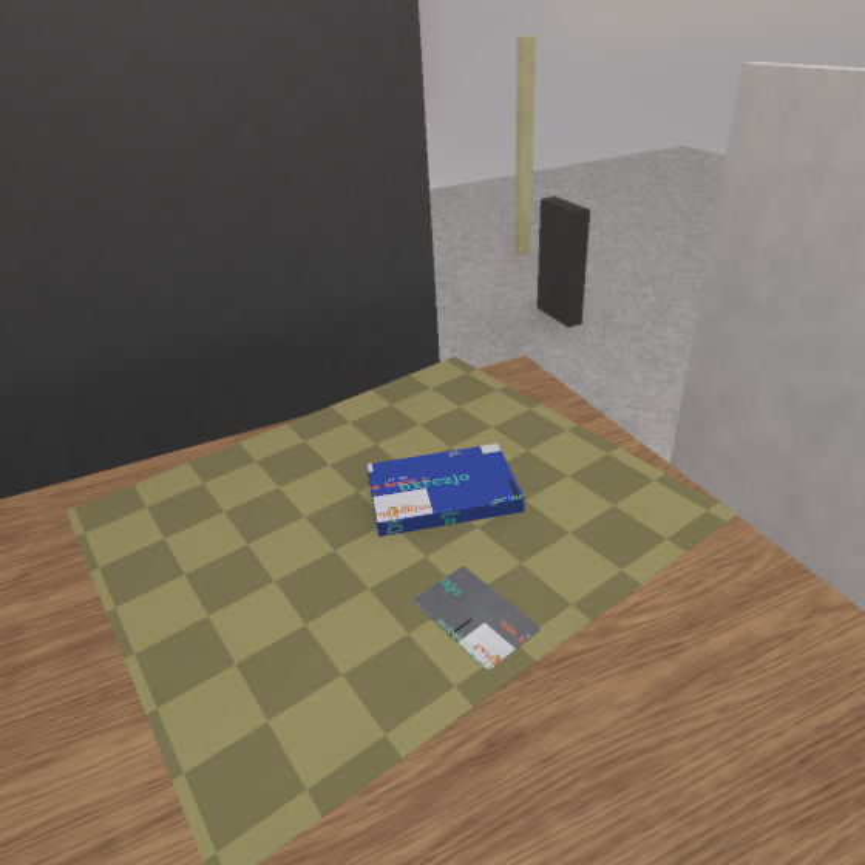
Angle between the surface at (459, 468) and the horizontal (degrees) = 0°
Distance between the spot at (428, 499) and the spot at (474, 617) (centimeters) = 12.6 cm
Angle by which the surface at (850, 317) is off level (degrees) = 90°
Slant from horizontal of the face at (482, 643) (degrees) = 0°
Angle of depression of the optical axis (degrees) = 34°
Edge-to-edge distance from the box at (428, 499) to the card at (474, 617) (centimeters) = 5.2 cm
